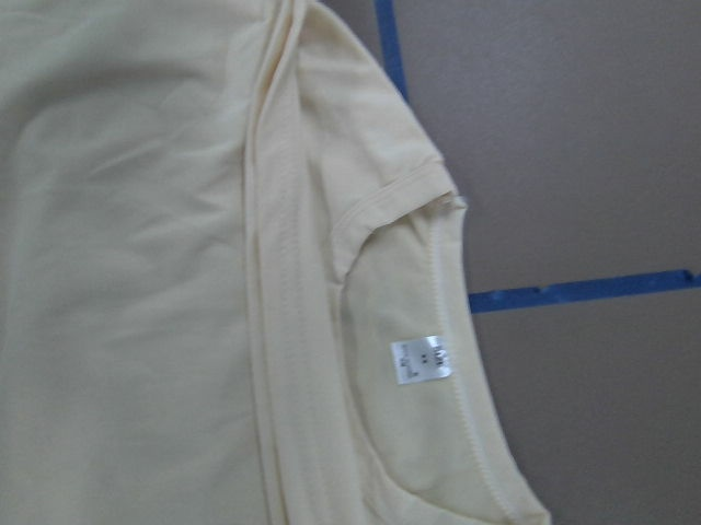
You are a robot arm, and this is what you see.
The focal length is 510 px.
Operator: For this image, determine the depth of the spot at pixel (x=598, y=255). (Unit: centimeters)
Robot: approx. 26.1 centimeters
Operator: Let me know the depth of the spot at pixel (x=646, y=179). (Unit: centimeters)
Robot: approx. 26.6 centimeters
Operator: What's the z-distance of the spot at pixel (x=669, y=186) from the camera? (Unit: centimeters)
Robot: approx. 26.5 centimeters
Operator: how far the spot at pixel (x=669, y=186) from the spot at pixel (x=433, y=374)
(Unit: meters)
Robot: approx. 0.159 meters
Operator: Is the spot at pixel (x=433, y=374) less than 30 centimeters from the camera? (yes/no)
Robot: yes
